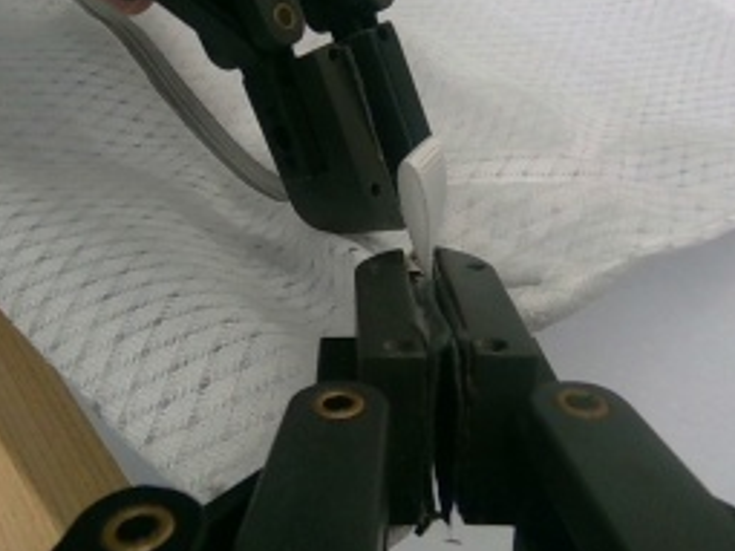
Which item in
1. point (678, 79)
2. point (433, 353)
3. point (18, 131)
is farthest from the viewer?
point (678, 79)

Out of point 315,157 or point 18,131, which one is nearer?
point 315,157

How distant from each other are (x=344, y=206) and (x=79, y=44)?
0.477 ft

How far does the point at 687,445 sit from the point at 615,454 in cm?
13.8

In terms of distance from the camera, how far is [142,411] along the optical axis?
12.0cm

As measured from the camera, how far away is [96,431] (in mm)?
167

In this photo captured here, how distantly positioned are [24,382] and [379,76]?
5.05 inches

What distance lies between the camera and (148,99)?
0.657 ft

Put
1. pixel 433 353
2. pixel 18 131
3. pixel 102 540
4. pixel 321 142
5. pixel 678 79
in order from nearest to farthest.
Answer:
pixel 102 540
pixel 433 353
pixel 321 142
pixel 18 131
pixel 678 79

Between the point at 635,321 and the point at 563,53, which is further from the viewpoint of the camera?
the point at 563,53

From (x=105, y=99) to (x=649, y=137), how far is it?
19.2 cm

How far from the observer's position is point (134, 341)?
0.432 feet

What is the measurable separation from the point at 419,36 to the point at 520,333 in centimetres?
20.3

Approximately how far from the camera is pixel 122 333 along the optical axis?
0.438 ft

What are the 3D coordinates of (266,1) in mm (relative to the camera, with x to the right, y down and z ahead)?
(-18, -50, 113)

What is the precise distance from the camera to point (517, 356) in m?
0.076

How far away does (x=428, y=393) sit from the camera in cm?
7.9

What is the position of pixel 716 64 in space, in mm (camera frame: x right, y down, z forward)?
(149, -90, 265)

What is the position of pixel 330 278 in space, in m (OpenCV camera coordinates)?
(-0.010, 0.001, 0.164)

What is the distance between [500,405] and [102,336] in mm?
92

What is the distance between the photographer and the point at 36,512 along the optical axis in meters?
0.155

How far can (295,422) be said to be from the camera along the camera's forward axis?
6.8cm

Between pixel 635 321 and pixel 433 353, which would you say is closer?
pixel 433 353
